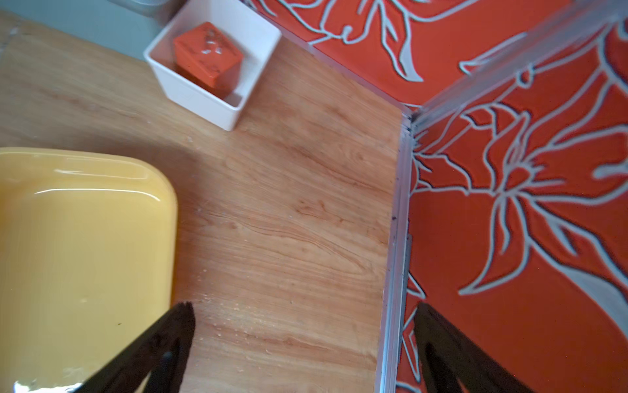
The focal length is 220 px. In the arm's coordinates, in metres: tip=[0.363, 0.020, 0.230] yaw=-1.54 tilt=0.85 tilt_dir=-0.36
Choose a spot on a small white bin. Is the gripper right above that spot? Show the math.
Small white bin: at (249, 31)
Going straight down, the gripper lands at: (240, 283)
Offset right in the picture ≈ -0.028 m (measured in the arm's xy plane; from this camera angle, the point appears right of the landing spot)
Offset up in the picture ≈ 0.324 m
Picture right, in the arm's axes = (cos(yaw), sin(yaw)) = (cos(-1.54), sin(-1.54)) = (0.031, -1.000)
Picture up, in the arm's axes = (-sin(yaw), cos(yaw)) = (1.000, 0.031)
Move = offset right × picture right + offset up × picture up = -0.028 × (0.031, -1.000) + 0.324 × (1.000, 0.031) = (0.323, 0.038) m
Target = tip + move = (0.363, 0.020) + (0.323, 0.038) = (0.686, 0.058) m
Length of the move = √(0.323² + 0.038²) = 0.325 m
Lined up (within 0.02 m)? 0.325 ≥ 0.02, so no
